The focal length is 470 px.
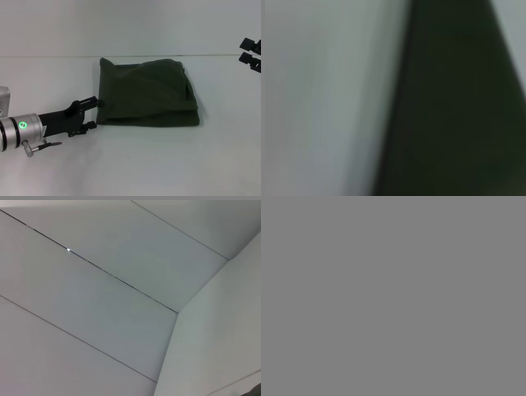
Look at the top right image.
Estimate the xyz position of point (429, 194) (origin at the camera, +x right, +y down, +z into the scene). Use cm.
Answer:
(1.6, 4.6, 22.6)

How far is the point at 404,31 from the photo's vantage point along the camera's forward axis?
0.925ft

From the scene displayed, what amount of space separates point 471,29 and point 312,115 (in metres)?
0.120

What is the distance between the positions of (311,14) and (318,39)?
0.42 inches

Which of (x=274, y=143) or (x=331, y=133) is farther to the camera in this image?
(x=331, y=133)

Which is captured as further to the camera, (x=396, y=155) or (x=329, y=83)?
(x=396, y=155)

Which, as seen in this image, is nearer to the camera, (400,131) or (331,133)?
(331,133)

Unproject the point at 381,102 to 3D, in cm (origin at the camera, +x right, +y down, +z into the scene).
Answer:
(-0.7, 0.2, 24.8)

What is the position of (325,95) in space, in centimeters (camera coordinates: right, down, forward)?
(-2.9, -0.1, 19.5)

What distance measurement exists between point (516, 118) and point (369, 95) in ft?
0.251

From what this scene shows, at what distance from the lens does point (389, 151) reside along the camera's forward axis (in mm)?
245

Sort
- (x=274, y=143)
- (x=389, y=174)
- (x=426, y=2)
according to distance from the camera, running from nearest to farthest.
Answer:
(x=274, y=143)
(x=389, y=174)
(x=426, y=2)

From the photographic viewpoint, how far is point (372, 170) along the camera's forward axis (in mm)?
234

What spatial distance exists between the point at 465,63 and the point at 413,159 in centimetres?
6.1

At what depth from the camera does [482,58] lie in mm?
258

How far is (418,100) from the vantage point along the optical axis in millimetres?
253

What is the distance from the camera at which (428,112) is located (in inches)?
9.74

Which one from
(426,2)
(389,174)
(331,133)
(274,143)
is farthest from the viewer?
(426,2)

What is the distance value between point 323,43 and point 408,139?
75 mm

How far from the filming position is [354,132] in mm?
217

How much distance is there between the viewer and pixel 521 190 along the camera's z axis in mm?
233

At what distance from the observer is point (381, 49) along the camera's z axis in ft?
0.823

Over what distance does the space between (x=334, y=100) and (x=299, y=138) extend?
0.101 ft
